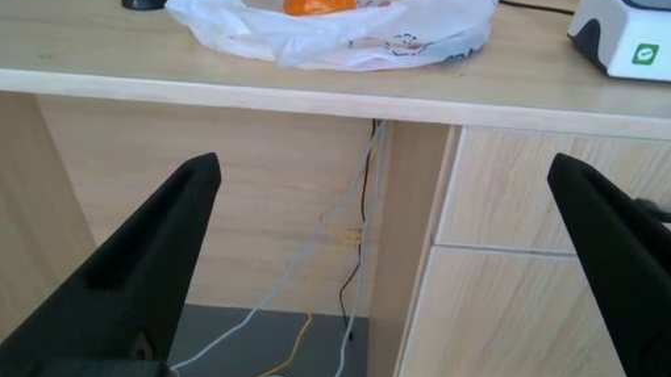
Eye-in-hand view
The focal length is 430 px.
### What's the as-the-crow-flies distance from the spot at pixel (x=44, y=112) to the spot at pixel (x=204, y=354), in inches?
26.6 inches

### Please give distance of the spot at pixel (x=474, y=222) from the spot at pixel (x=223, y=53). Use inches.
10.8 inches

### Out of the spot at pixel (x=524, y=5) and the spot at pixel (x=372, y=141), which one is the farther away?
the spot at pixel (x=372, y=141)

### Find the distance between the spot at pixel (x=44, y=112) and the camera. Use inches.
35.2 inches

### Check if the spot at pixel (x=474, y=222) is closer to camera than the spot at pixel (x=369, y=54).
no

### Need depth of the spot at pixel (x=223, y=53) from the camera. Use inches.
14.8 inches

